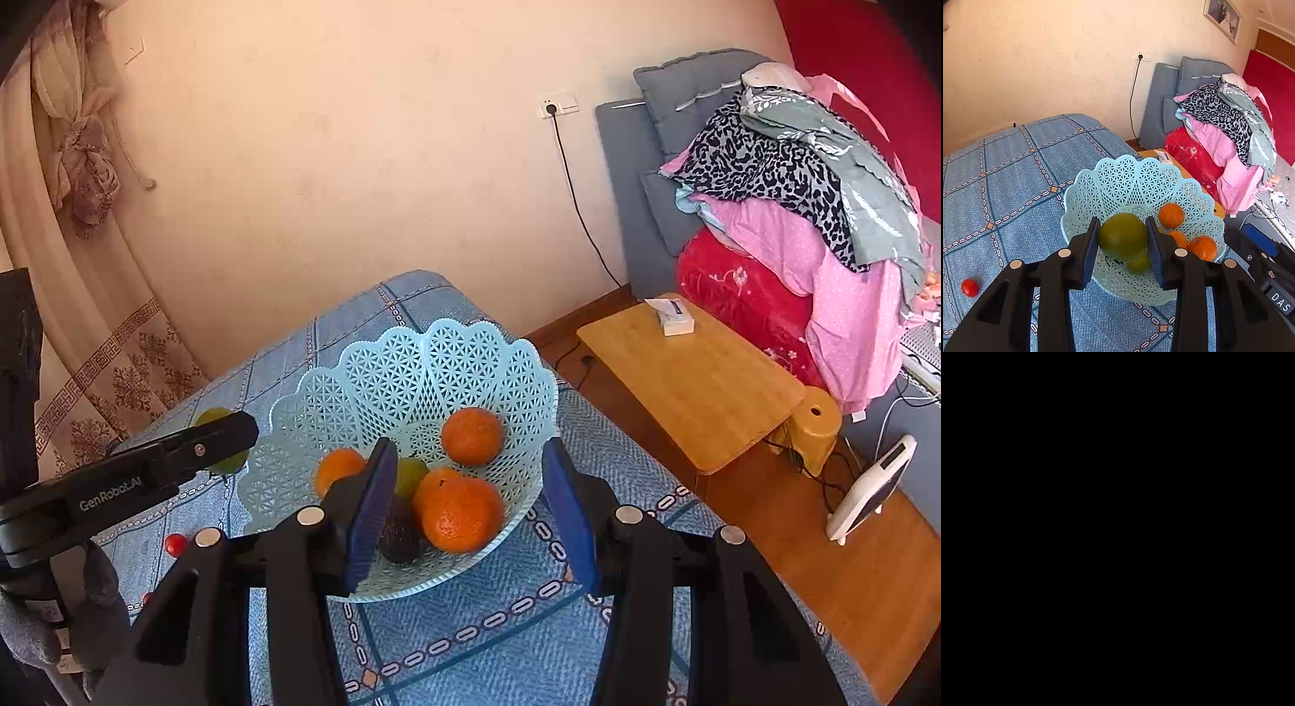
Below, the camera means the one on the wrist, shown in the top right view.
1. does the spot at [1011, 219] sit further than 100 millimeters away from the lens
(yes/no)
yes
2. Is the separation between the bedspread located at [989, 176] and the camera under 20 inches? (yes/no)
yes
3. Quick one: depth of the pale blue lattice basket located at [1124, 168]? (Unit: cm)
The camera is 26.6 centimeters from the pale blue lattice basket located at [1124, 168].
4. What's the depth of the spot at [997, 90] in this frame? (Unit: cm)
It's about 66.4 centimeters away.
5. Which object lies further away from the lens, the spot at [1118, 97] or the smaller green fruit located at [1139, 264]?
The spot at [1118, 97] is more distant.
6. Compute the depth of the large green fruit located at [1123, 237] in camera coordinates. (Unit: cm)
Maybe 9.9 centimeters.
